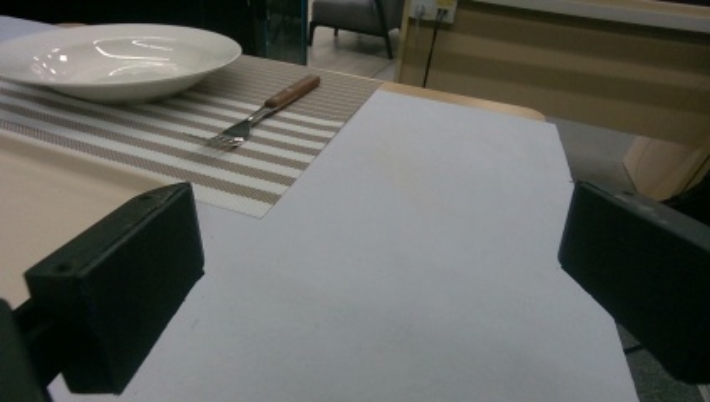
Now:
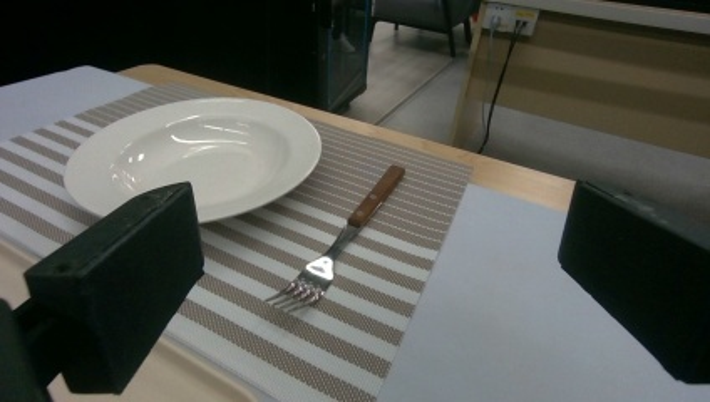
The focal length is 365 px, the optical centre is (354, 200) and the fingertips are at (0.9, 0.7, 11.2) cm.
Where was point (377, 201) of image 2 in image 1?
[293, 94]
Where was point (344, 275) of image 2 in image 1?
[259, 135]
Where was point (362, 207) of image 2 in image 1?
[279, 95]
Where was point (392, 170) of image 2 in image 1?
[308, 76]
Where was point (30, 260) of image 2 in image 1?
out of view
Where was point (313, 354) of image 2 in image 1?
[228, 175]
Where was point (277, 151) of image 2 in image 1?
[200, 61]
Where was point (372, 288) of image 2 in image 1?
[284, 142]
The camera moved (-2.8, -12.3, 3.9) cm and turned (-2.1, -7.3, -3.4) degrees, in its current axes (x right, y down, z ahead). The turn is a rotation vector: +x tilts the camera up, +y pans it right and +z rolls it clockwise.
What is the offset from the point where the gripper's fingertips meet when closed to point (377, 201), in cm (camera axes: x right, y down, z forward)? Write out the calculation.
Match in image 1: (293, 94)
Lens distortion: small
With the camera's turn undone = (293, 94) rotated by (2.1, 7.3, 3.4) degrees = (346, 79)
Shift in y = 79 - 201 = -122 px
Pixels from centre = 79 - 200 = -121 px
Depth = (focal length * move down - pixels from centre * move ahead) / shift = (365 * (-12.3) - (-121) * 3.9) / (-122) = (-4489.5 - (-471.9)) / (-122) = -4017.6 / (-122) = 32.9 cm
Right of the camera = (x - centre x) * depth / focal length = (377 - 354) * 32.9 / 365 = 2.1 cm
Down from the camera = (y - centre y) * depth / focal length = (201 - 200) * 32.9 / 365 = 0.1 cm
Offset = (right, down, depth) - fingertips = (2.1, 0.1, 32.9) - (0.9, 0.7, 11.2) = (1.2, -0.6, 21.7) cm
Would closing now pinch that exact spot? no
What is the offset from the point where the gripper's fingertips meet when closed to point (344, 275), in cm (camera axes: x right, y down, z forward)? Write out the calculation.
Match in image 1: (259, 135)
Lens distortion: small
With the camera's turn undone = (259, 135) rotated by (2.1, 7.3, 3.4) degrees = (311, 119)
Shift in y = 119 - 275 = -156 px
Pixels from centre = 119 - 200 = -81 px
Depth = (focal length * move down - pixels from centre * move ahead) / shift = (365 * (-12.3) - (-81) * 3.9) / (-156) = (-4489.5 - (-315.9)) / (-156) = -4173.6 / (-156) = 26.8 cm
Right of the camera = (x - centre x) * depth / focal length = (344 - 354) * 26.8 / 365 = -0.7 cm
Down from the camera = (y - centre y) * depth / focal length = (275 - 200) * 26.8 / 365 = 5.5 cm
Offset = (right, down, depth) - fingertips = (-0.7, 5.5, 26.8) - (0.9, 0.7, 11.2) = (-1.6, 4.8, 15.6) cm
Would closing now pinch that exact spot? no
